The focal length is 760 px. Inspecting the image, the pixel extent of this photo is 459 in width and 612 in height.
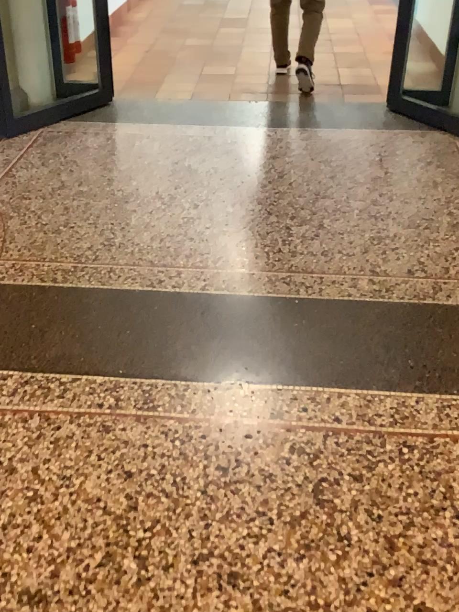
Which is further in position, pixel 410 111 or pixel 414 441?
pixel 410 111

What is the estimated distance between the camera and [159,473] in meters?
2.01

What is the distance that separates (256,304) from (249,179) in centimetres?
121

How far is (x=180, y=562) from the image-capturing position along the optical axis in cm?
177

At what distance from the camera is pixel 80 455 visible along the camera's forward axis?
2061mm

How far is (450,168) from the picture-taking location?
4.00 meters

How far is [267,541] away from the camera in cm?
183

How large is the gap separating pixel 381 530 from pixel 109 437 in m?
0.78

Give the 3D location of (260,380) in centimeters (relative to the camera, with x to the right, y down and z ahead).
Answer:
(9, 23, 237)

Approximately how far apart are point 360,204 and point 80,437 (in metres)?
1.97

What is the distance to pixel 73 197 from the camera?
359 cm

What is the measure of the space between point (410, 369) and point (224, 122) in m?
2.55

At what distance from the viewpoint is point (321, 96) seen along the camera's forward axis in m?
5.00

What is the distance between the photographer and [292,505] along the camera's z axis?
193 centimetres

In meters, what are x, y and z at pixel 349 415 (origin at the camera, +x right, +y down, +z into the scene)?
(0.35, 0.32, 2.24)

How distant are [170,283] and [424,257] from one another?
1.05m

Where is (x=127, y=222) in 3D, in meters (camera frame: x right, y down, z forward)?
(-0.45, -0.37, 3.35)

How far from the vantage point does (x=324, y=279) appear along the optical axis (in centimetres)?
294

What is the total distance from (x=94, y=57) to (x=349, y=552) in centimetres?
379
